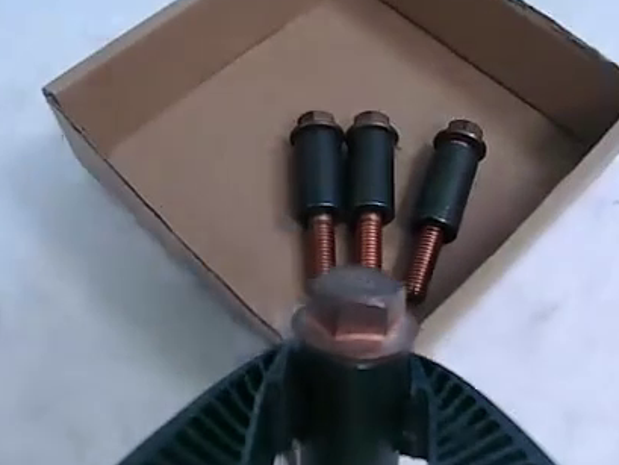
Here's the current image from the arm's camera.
Prompt: Depth of the point at <173, 88> from the viewer? In centimeters, please. Tell me briefly.
Response: 27.9 centimeters or so.

Prompt: Give me the depth of the cardboard box at <195, 43>. In centimeters, please. Answer in a sentence.
Response: It's about 27.2 centimeters away.

Prompt: What depth would a depth sensor at the camera report for the copper bolt at <350, 312>? In centimeters, please. Tell me briefly.
Response: Estimated at 11.2 centimeters.

Prompt: What distance is the point at <165, 232> from the camera at? In centimeters, please. Tell me briefly.
Response: Maybe 22.6 centimeters.

Prompt: What is the depth value of the dark sleeve at <347, 453>? In centimeters, please. Answer in a sentence.
Response: The camera is 11.7 centimeters from the dark sleeve at <347, 453>.

Prompt: What distance separates the point at <510, 177> from the camera? In centimeters, please. Tell me briefly.
Response: About 26.8 centimeters.

Prompt: Depth-wise, the point at <330, 141> or the point at <31, 9>: which comes first? Answer in a sentence.
Response: The point at <330, 141> is closest.

